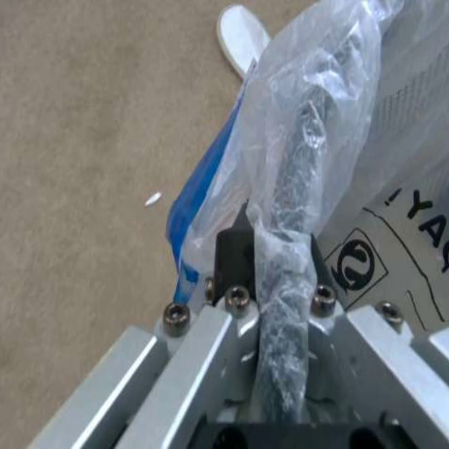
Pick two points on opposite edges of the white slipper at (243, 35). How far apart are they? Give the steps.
Physical span ≈ 9.4 cm
Opposite edges: (222, 51), (261, 23)
Span in the image = sqrt((261 - 222)^2 + (51 - 23)^2) = 48 px
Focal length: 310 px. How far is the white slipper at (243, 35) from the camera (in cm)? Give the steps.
Distance = focal length * physical span / span in the image = 310 * 9.4 / 48 = 60.7 cm
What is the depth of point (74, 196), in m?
0.47
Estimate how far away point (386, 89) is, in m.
0.19
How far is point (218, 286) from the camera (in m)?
0.11
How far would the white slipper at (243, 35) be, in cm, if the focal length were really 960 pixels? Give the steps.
Distance = focal length * physical span / span in the image = 960 * 9.4 / 48 = 188.0 cm
